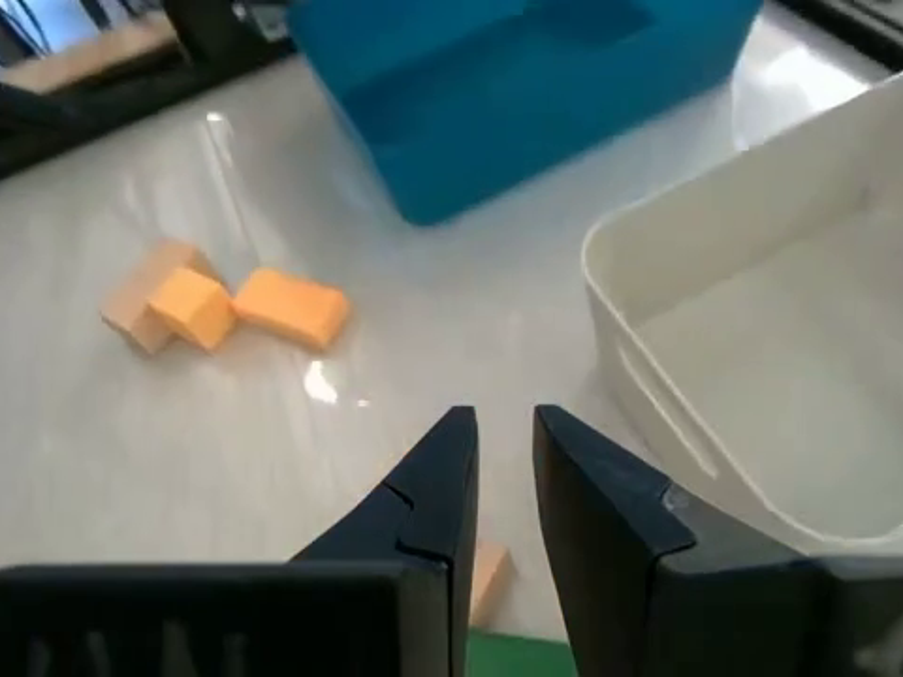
> In image coordinates where x increases rightward, what sign, negative or positive, does the horizontal displacement from the green block @ x=497, y=647 to the orange block @ x=189, y=301 have?
negative
> If this photo were mirrored top-to-bottom, would the green block @ x=497, y=647 appear on the left or right of the orange block @ x=189, y=301?
right
